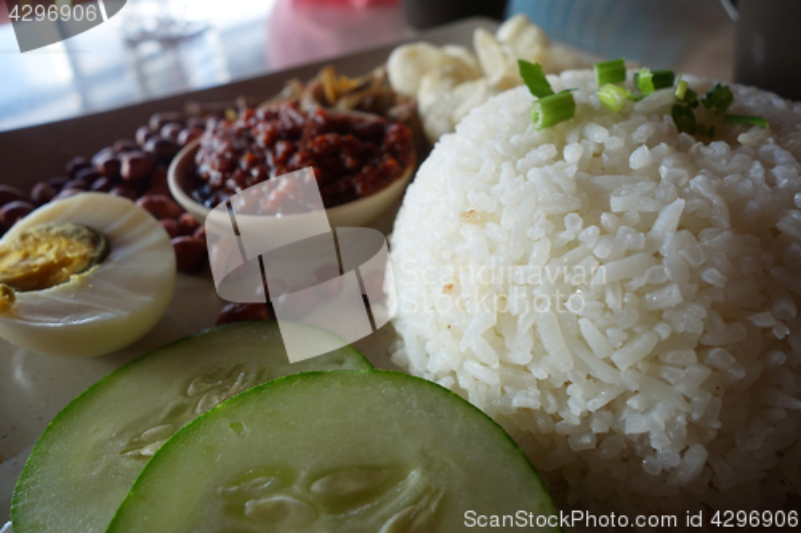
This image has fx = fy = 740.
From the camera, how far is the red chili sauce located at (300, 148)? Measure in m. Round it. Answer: 0.23 m.
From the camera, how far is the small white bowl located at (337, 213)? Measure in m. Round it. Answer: 0.22 m.
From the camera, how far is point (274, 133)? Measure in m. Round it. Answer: 0.24 m.
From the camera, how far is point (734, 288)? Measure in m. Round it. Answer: 0.16 m.
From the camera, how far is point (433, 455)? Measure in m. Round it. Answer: 0.15 m.
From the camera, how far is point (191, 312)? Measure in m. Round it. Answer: 0.22 m.
